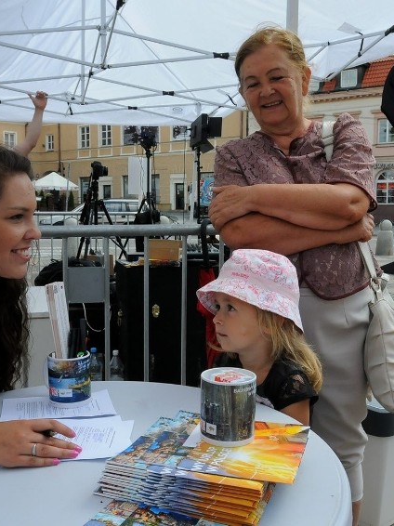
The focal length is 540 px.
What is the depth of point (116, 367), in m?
3.71
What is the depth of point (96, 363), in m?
3.46
